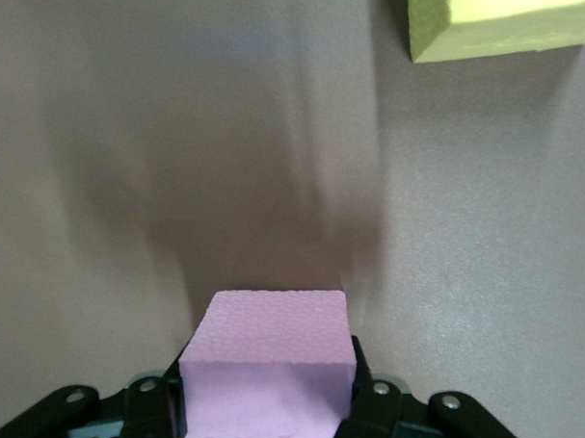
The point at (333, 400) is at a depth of 11.9 cm.
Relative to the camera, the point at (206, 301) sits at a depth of 18.1 cm.
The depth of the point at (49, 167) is 17.6 cm.
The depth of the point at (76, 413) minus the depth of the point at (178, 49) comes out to -5.6 cm.
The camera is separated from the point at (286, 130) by 15.7 cm.
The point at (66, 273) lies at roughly 18.8 cm from the camera.
